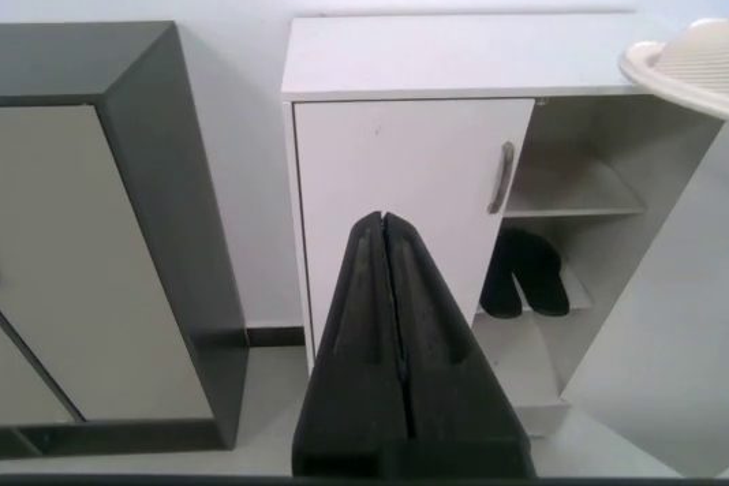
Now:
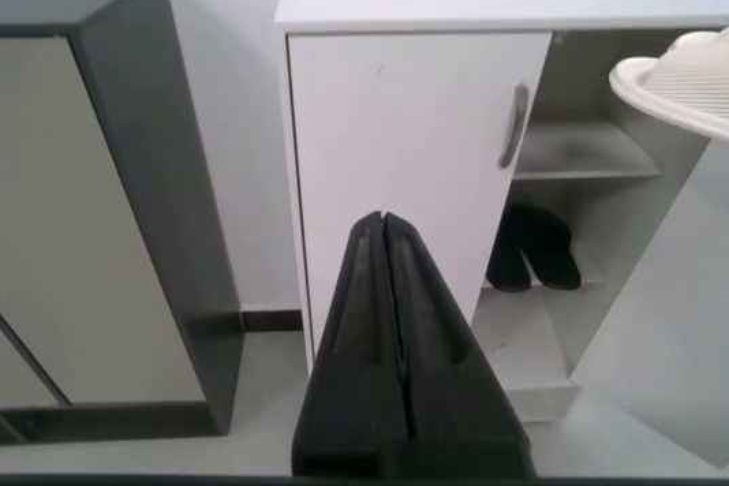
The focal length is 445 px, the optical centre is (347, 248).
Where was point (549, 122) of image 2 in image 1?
[538, 164]
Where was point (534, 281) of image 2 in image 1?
[525, 308]
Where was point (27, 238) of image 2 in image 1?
[51, 274]
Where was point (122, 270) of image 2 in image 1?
[138, 303]
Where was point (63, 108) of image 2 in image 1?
[88, 164]
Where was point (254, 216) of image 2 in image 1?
[259, 240]
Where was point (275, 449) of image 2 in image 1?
[277, 462]
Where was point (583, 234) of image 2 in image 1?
[572, 263]
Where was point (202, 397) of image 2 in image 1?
[210, 413]
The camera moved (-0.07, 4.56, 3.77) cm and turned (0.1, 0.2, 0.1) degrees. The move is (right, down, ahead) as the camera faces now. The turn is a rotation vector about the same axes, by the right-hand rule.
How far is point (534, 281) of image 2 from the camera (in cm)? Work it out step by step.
Same point in image 1: (525, 308)
Lens distortion: small
Corrected for the turn = (525, 308) rotated by (-0.1, -0.2, -0.1) degrees = (523, 308)
Shift in y = 308 - 281 = 27 px
Pixels from centre = 308 - 248 = 60 px
Depth = (focal length × move down - pixels from centre × move ahead) / shift = (445 × 4.56 - 60 × 3.77) / 27 = (2029.2 - 226.2) / 27 = 1803 / 27 = 66.8 cm
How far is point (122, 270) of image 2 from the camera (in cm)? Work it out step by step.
Same point in image 1: (138, 303)
Lens distortion: small
Corrected for the turn = (138, 303) rotated by (-0.1, -0.2, -0.1) degrees = (136, 304)
Shift in y = 304 - 270 = 34 px
Pixels from centre = 304 - 248 = 56 px
Depth = (focal length × move down - pixels from centre × move ahead) / shift = (445 × 4.56 - 56 × 3.77) / 34 = (2029.2 - 211.12) / 34 = 1818.08 / 34 = 53.5 cm
